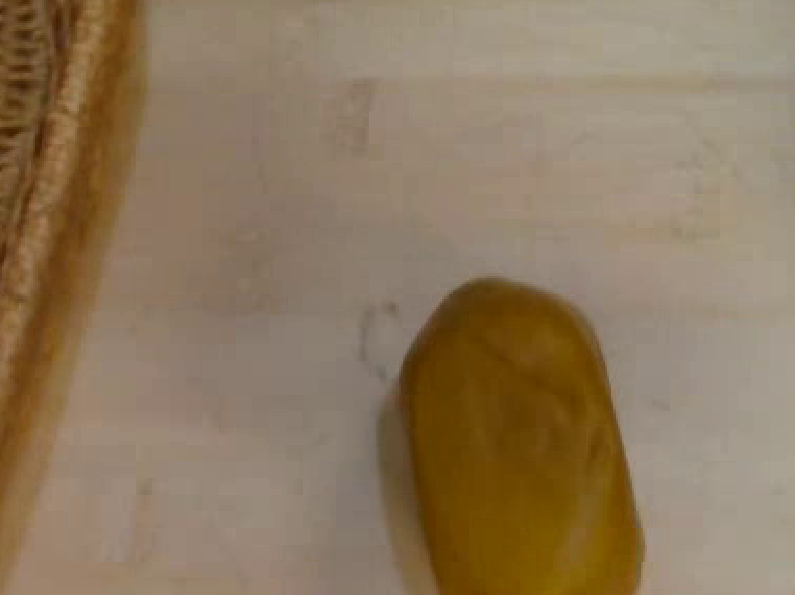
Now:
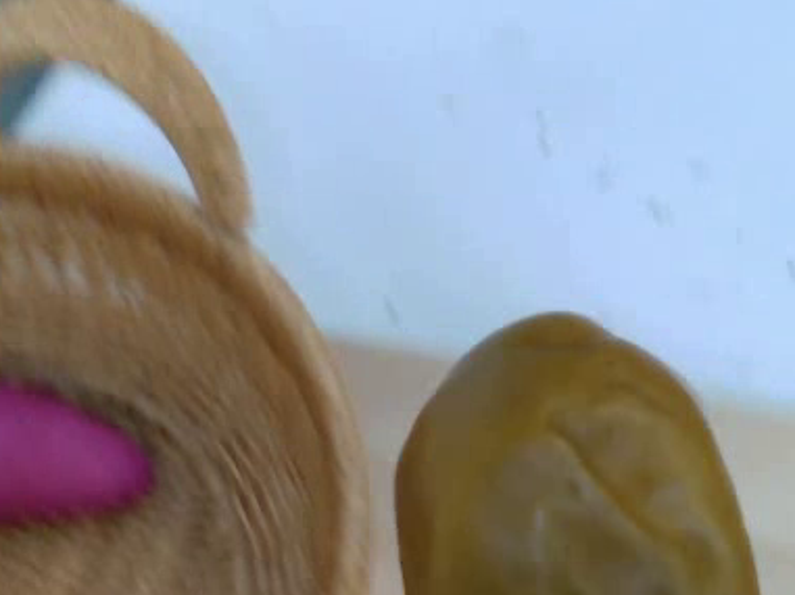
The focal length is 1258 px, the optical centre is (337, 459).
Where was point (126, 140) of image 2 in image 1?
out of view
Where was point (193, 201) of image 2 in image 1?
out of view
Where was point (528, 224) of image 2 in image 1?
out of view
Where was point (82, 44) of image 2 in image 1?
out of view
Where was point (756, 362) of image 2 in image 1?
out of view
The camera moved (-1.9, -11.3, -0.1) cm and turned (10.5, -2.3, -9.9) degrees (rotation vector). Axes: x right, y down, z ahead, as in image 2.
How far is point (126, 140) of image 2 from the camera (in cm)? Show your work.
Same point in image 1: out of view, so can't triangulate
Estimated depth ≈ 51.8 cm
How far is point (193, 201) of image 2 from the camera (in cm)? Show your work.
Same point in image 1: out of view, so can't triangulate
Estimated depth ≈ 38.7 cm
